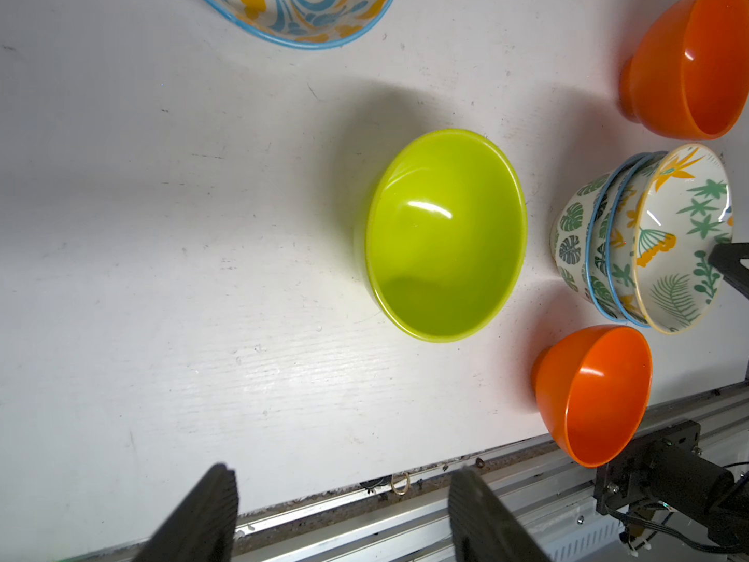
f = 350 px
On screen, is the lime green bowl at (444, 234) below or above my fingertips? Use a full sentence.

The lime green bowl at (444, 234) appears above the fingertips in the 2D image.

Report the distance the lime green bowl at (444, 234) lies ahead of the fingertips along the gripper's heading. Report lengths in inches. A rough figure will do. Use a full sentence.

The fingertips would come level with the lime green bowl at (444, 234) after a forward move of 7 inches.

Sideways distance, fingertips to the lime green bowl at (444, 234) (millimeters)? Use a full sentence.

With respect to the gripper tips, the lateral displacement of the lime green bowl at (444, 234) is 68 millimeters to the right.

